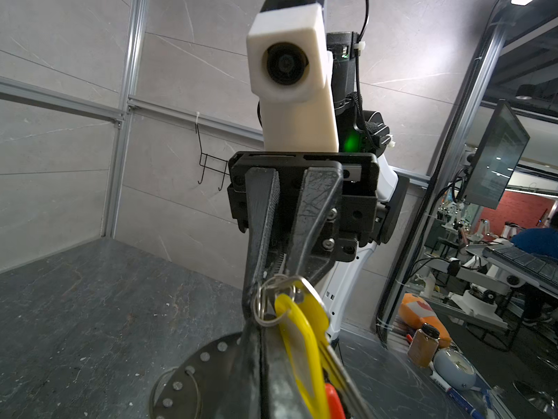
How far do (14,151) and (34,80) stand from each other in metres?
0.167

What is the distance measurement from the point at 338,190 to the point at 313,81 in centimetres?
5.5

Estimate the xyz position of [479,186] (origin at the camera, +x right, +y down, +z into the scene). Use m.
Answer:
(0.471, -0.051, 0.589)

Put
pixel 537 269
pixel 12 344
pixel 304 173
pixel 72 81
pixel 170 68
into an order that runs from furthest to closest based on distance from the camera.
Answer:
pixel 170 68
pixel 72 81
pixel 537 269
pixel 12 344
pixel 304 173

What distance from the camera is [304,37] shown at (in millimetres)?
101

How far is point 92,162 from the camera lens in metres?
0.721

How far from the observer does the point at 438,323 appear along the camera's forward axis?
0.814 m

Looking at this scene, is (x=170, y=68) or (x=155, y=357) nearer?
(x=155, y=357)

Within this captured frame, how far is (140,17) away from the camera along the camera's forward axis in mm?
712

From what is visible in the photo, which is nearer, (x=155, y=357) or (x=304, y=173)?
(x=304, y=173)

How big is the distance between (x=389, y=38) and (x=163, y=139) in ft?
2.505

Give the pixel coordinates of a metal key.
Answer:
(337, 362)

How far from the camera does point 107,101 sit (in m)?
0.708

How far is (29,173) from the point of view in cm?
55.4

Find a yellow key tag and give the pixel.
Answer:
[296,345]

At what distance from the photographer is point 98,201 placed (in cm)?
78.6

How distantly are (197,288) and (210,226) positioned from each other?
0.667ft

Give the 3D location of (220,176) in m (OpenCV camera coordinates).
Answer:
(-0.204, -0.108, 0.789)

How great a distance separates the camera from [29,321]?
447mm
